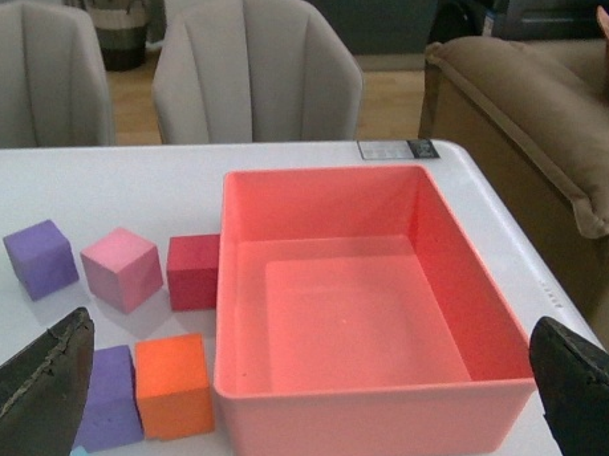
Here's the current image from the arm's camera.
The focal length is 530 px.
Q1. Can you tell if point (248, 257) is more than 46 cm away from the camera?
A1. yep

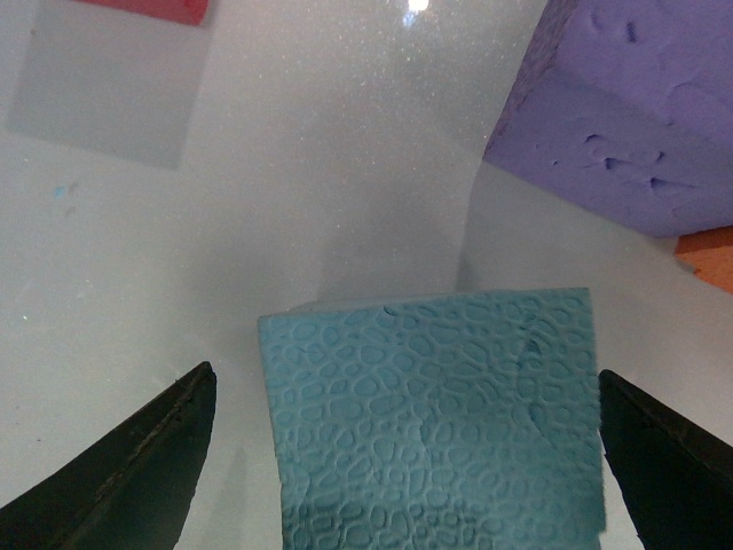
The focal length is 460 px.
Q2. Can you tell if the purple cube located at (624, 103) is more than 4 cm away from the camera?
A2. yep

